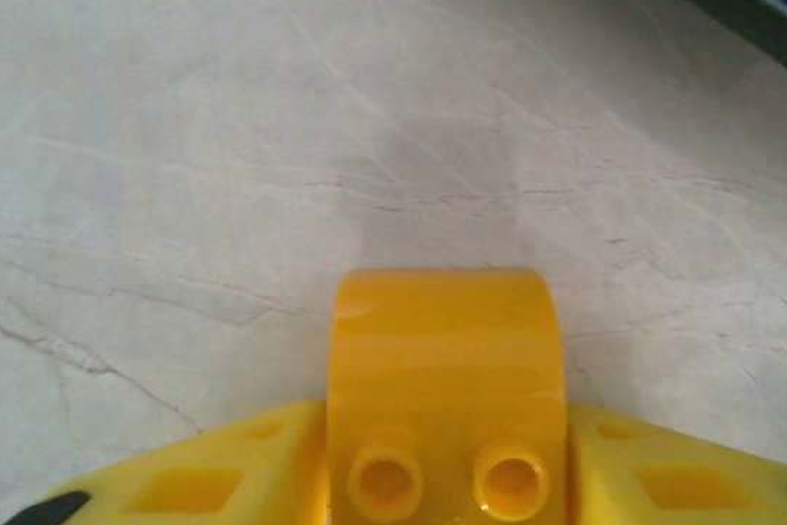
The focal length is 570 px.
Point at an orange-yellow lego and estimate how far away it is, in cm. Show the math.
Position in the image: (445, 374)
Opposite edges: (326, 416), (567, 416)
Size in pixels = 567 - 326 = 241 px
Real size ≈ 3.1 cm
Depth = focal length · real size / size in pixels = 570 · 3.1 / 241 = 7.3 cm
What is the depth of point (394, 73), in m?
0.09
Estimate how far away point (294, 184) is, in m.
0.09
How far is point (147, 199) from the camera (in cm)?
9.0
